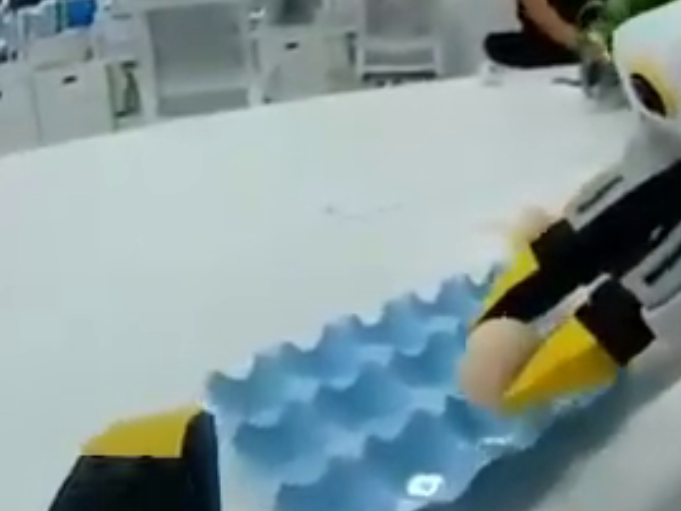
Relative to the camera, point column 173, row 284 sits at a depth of 0.477 metres.
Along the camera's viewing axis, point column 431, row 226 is 0.543 metres out.
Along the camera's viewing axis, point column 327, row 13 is 3.332 metres out.
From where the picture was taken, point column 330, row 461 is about 0.251 metres away.
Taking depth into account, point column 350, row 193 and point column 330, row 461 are 0.424 metres apart.
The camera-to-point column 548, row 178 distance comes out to 0.632 metres.
